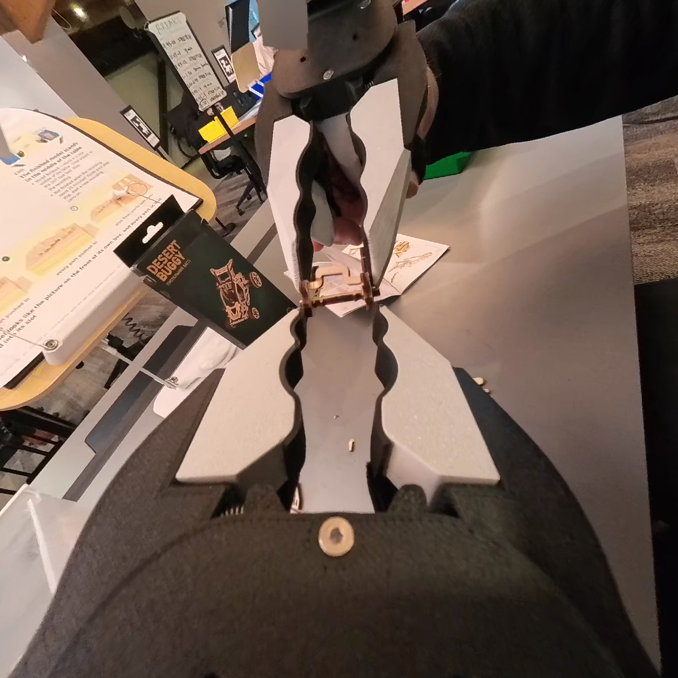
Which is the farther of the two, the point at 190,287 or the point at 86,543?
the point at 190,287

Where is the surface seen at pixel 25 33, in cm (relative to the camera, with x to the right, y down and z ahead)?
(-522.0, -509.7, 474.2)

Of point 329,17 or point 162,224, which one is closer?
point 329,17

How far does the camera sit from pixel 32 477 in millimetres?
1620

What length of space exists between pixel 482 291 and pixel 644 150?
159.7cm

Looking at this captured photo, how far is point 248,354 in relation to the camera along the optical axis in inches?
3.93

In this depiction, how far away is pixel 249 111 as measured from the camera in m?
2.406

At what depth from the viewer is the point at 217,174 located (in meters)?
2.984

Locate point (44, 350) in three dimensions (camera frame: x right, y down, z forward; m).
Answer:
(-0.274, 0.010, 0.265)

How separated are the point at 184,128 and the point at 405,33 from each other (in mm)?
3489

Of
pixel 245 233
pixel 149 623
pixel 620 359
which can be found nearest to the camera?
pixel 149 623

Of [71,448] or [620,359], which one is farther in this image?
[71,448]

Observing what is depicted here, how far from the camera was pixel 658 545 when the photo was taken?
155 mm

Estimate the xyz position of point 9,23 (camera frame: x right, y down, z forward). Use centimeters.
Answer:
(-536.3, -513.9, 463.0)

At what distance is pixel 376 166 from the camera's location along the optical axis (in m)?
0.136

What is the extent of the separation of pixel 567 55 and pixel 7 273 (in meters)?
0.524

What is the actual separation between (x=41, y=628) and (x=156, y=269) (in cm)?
31.8

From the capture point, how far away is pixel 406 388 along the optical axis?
85 millimetres

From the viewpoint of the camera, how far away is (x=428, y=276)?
34.6cm

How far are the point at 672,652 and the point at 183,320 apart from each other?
706mm

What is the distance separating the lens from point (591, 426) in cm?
19.2

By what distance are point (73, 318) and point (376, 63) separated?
327mm

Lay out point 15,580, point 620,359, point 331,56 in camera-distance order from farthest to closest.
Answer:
point 15,580 > point 620,359 > point 331,56
